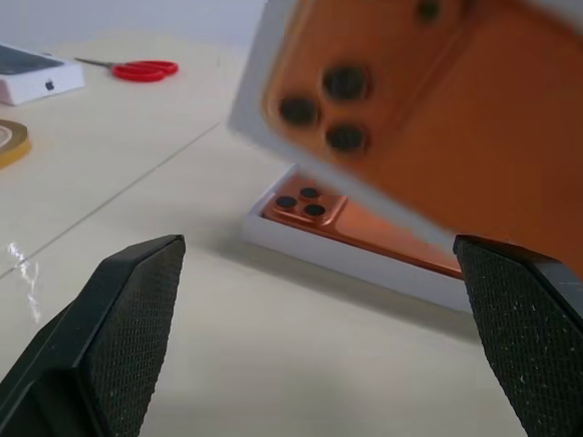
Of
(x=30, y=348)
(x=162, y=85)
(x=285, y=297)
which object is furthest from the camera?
(x=162, y=85)

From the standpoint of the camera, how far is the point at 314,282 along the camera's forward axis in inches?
8.97

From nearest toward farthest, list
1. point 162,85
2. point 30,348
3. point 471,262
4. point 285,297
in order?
point 30,348 → point 471,262 → point 285,297 → point 162,85

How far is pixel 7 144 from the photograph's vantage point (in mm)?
325

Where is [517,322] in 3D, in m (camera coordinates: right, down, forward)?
(0.043, 0.020, 0.077)

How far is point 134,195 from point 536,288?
0.885 ft

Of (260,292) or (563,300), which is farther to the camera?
(260,292)

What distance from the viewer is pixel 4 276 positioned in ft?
0.694

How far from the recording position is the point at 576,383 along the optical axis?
0.061 meters

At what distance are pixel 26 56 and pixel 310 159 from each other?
0.525 m

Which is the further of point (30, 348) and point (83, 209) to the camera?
point (83, 209)

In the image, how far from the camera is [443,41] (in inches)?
4.28

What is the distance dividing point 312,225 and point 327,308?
0.052 m

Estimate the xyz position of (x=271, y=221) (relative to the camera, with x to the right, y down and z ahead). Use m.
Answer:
(-0.012, 0.002, 0.247)

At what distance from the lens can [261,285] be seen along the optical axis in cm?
22.2

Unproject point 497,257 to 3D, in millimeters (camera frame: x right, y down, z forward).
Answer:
(44, 8, 84)

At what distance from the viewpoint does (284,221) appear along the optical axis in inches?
9.64

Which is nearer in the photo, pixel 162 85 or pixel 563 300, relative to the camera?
pixel 563 300

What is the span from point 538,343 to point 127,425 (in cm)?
7.3

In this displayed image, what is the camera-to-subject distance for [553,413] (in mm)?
66

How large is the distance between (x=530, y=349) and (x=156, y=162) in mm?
314

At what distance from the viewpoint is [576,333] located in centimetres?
6.1
